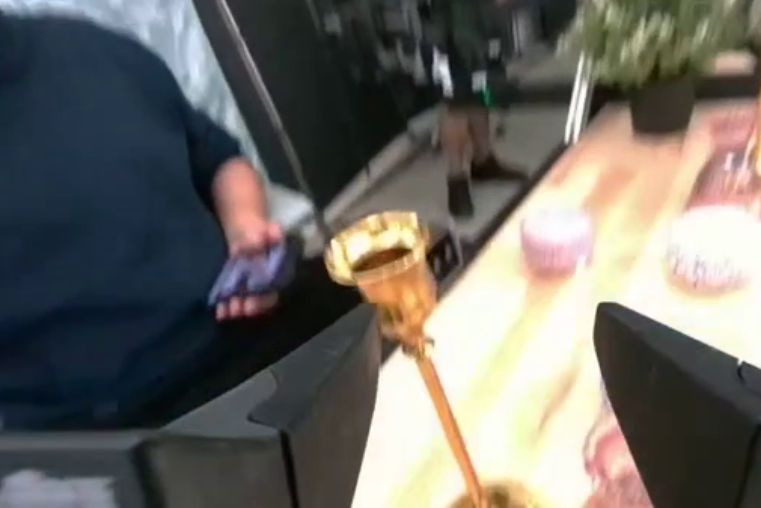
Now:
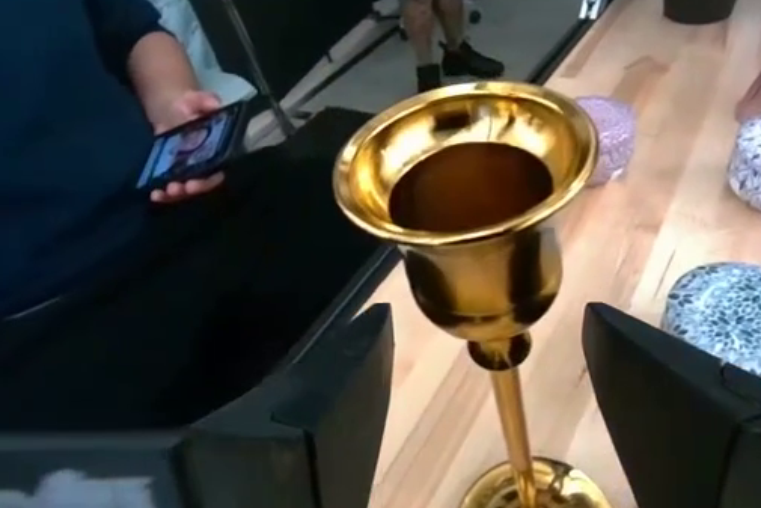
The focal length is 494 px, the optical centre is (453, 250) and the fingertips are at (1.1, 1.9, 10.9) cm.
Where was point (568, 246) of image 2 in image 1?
[538, 321]
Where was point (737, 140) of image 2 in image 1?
[672, 233]
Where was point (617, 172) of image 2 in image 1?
[581, 263]
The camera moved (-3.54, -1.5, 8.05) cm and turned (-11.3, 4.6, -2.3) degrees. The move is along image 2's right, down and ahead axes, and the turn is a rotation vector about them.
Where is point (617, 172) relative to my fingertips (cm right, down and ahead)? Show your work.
Same point in image 1: (581, 263)
Lens distortion: small
With the camera's turn undone = (581, 263) rotated by (11.3, -4.6, 2.3) degrees = (542, 170)
Parallax in x = 542 − 617 = -75 px
Pixels from centre = 542 − 453 = 89 px
Depth = (focal length × move right − pixels from centre × move ahead) ÷ parallax = (494 × (-3.54) − 89 × 8.05) ÷ (-75) = (-1748.76 − 716.45) ÷ (-75) = -2465.21 ÷ (-75) = 32.9 cm
Right of the camera = (x − centre x) × depth ÷ focal length = (617 − 453) × 32.9 ÷ 494 = 10.9 cm
Down from the camera = (y − centre y) × depth ÷ focal length = (172 − 250) × 32.9 ÷ 494 = -5.2 cm
Offset = (right, down, depth) − fingertips = (10.9, -5.2, 32.9) − (1.1, 1.9, 10.9) = (9.8, -7.1, 22.0) cm
Between the fingers? no
